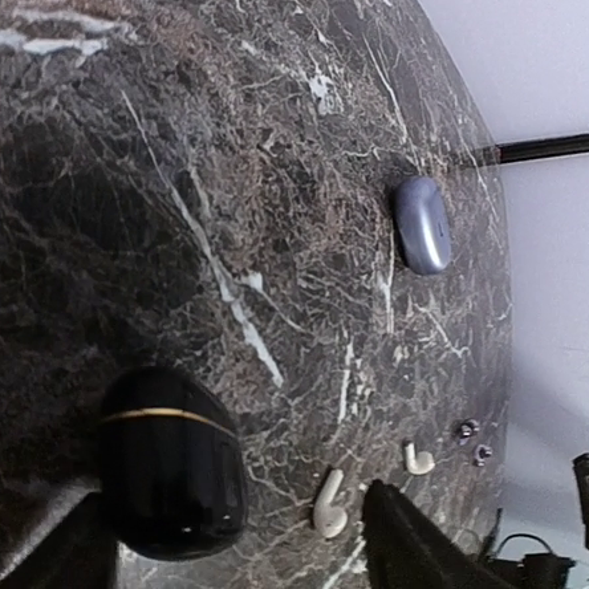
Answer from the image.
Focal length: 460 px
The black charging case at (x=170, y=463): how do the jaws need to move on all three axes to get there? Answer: You'd move 1.6 centimeters left, 1.2 centimeters up and 0.5 centimeters forward.
